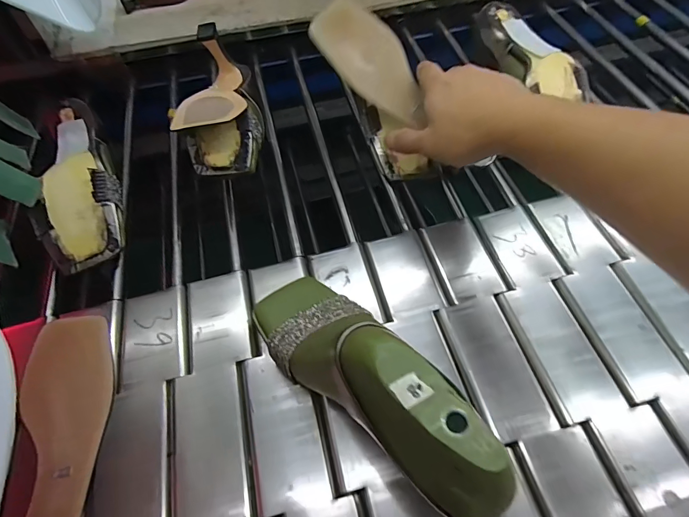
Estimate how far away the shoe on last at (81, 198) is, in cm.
44.4
